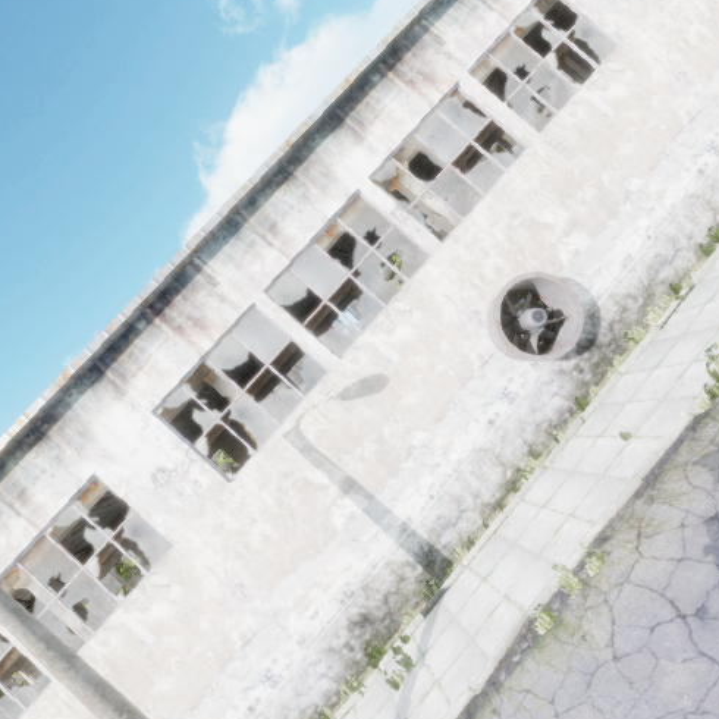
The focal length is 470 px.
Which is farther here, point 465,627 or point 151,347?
point 151,347

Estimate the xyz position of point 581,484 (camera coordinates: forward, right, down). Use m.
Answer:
(9.78, 4.43, 2.56)

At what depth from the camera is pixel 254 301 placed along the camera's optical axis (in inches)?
466

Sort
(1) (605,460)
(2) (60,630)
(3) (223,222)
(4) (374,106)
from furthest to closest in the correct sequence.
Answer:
(2) (60,630)
(4) (374,106)
(3) (223,222)
(1) (605,460)

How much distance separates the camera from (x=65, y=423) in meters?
10.8

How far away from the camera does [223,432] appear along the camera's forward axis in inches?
1133

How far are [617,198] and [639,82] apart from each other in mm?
3415

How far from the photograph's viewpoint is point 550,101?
1850 inches

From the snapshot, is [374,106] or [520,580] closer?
[520,580]

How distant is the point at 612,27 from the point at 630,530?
13784mm

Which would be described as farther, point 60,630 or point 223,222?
point 60,630

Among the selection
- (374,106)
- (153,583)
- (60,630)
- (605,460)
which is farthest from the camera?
(60,630)

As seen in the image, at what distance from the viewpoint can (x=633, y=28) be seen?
14.4 metres

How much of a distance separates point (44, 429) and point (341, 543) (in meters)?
7.74

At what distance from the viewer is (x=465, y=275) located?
12660 millimetres

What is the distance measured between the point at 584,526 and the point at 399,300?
6544mm

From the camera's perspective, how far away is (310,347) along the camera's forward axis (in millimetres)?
11843

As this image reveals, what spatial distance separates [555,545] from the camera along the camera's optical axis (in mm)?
8931

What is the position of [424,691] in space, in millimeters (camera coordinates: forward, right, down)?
(8489, 1195, 6180)

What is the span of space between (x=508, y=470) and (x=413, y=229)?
6.62 m

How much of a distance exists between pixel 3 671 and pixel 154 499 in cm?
2259

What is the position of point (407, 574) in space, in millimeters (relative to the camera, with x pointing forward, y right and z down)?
(11310, 1135, 5267)

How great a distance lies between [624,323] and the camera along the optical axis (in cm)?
1301
